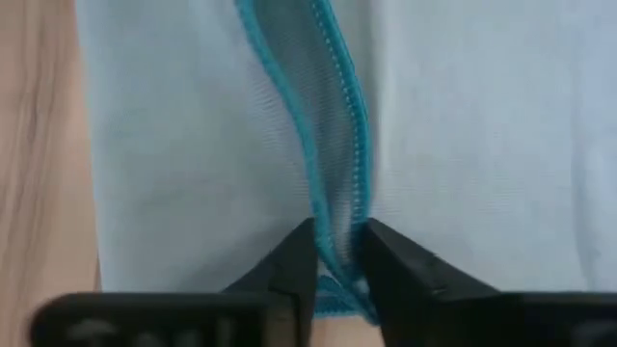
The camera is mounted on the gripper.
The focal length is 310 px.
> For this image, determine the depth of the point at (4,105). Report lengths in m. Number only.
0.105
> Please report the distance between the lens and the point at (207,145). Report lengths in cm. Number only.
11.0
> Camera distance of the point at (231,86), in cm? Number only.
11.3
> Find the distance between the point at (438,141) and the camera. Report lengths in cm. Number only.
12.4
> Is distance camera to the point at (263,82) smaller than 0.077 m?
Nope
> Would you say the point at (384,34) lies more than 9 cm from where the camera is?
Yep
